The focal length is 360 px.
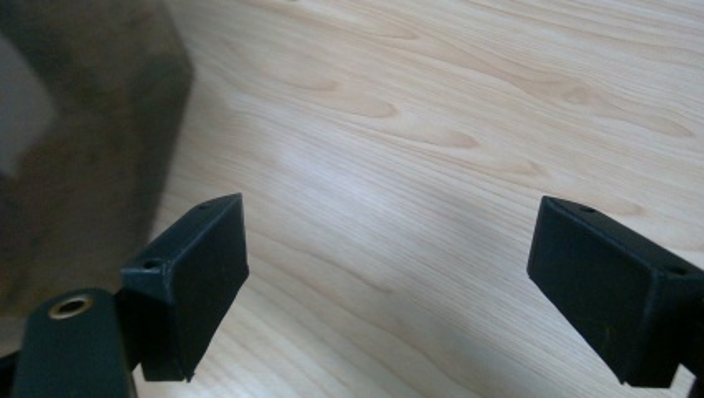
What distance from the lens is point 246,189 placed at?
19.7cm

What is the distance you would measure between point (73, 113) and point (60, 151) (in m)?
0.030

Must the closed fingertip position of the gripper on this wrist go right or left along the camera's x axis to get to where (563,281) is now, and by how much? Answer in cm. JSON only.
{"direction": "right", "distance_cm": 4.1}

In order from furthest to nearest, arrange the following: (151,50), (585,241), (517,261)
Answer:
(151,50) → (517,261) → (585,241)

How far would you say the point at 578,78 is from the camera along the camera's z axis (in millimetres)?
213

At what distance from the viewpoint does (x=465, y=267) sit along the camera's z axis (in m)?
0.168

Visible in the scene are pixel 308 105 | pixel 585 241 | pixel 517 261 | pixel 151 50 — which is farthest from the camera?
pixel 151 50

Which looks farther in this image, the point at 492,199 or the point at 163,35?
the point at 163,35

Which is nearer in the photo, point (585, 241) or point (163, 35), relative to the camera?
point (585, 241)

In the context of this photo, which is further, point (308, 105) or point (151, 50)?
point (151, 50)

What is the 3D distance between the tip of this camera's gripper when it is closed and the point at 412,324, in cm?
7.0

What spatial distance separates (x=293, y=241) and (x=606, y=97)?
194mm

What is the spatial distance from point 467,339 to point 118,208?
19.2cm

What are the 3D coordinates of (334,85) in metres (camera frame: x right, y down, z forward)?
(-0.011, -0.071, 0.227)

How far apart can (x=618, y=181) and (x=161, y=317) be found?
0.679 ft

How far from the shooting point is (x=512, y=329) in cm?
15.4

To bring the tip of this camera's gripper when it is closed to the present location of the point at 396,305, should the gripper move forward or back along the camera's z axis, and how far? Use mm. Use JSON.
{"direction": "forward", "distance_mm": 50}

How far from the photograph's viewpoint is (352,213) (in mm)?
186

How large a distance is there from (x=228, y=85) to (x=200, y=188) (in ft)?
0.251

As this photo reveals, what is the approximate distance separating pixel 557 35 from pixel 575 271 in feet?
0.688

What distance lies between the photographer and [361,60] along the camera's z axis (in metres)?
0.235

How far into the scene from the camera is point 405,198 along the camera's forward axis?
187 mm

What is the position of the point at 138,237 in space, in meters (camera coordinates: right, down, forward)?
(-0.112, 0.021, 0.189)

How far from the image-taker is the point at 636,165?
0.603 ft

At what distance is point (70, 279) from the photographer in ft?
0.595

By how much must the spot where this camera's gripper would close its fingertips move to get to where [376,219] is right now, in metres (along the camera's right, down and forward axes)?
(0.004, 0.004, 0.070)

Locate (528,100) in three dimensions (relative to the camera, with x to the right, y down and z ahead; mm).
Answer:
(103, -57, 209)
